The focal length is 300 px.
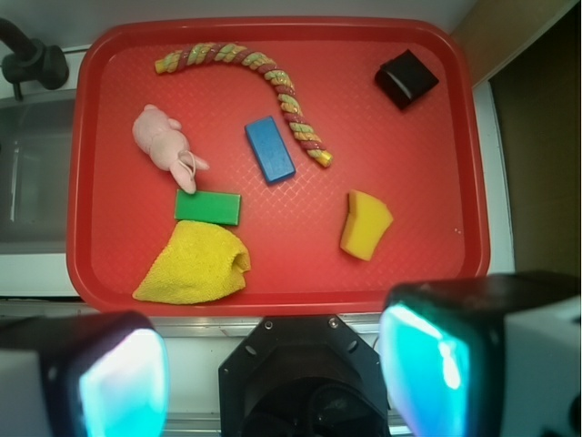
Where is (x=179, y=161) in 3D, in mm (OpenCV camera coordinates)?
(-88, -56, 272)

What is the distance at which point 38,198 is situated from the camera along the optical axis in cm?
29.7

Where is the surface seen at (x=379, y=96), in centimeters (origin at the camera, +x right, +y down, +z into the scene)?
(10.9, -13.3, 31.2)

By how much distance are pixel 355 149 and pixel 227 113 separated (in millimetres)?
136

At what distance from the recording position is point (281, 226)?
0.976 ft

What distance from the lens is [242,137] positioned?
1.003ft

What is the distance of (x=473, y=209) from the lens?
29.2cm

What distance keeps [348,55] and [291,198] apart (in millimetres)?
170

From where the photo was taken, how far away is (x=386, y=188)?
30.3 cm

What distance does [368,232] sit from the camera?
0.269 m

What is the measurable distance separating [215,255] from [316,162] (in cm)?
13.6

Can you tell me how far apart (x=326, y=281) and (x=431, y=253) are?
0.361ft

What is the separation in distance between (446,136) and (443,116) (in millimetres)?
22

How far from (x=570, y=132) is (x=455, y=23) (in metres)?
0.169

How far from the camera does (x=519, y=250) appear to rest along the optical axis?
0.295 m

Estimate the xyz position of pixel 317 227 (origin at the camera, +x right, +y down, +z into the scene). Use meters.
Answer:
(0.041, 0.004, 0.298)

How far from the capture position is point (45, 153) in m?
0.301

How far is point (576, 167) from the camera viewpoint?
0.738ft
